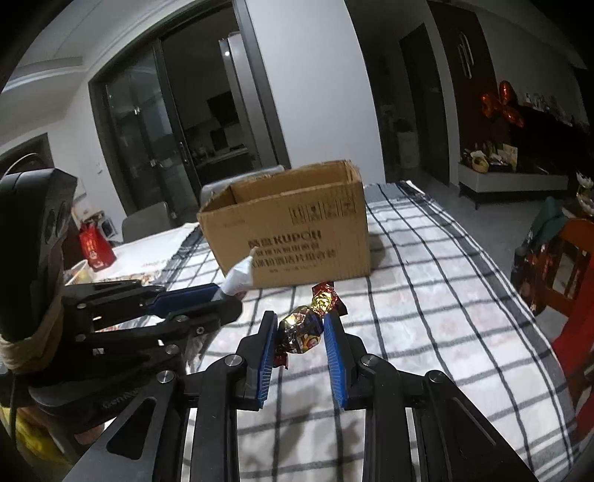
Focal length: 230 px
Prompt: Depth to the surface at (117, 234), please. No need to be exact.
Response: about 176 centimetres

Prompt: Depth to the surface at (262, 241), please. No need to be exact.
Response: about 32 centimetres

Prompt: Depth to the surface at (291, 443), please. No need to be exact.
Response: about 17 centimetres

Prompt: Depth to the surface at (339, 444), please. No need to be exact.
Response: about 16 centimetres

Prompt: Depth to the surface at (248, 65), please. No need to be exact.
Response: about 110 centimetres

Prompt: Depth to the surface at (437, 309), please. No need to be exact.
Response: about 25 centimetres

